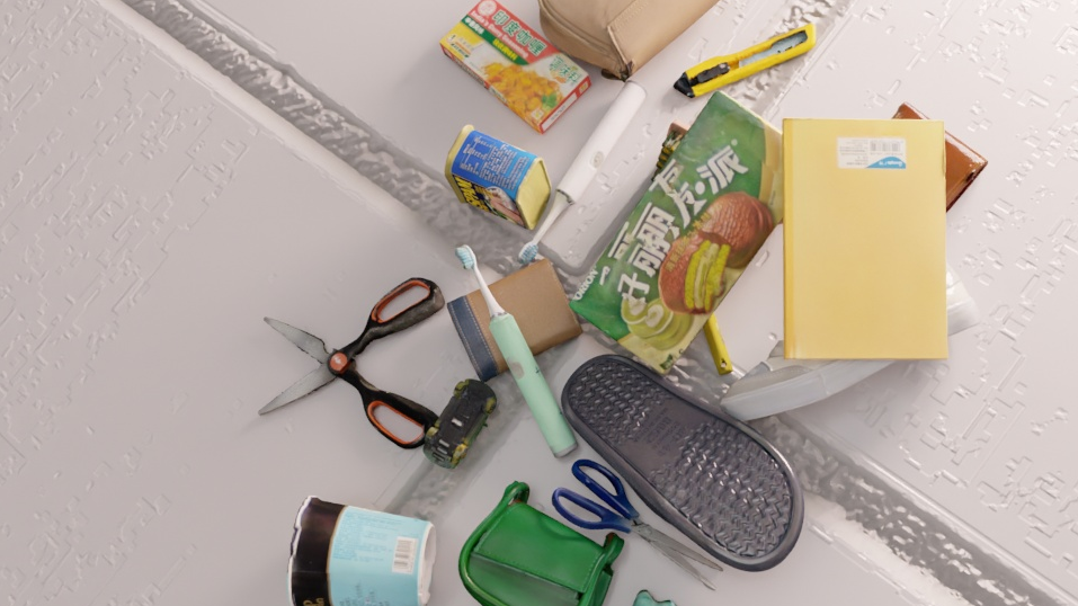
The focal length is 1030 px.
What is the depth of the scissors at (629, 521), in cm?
94.6
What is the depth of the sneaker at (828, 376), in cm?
92.4
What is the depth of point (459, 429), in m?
0.99
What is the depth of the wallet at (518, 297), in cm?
102.4
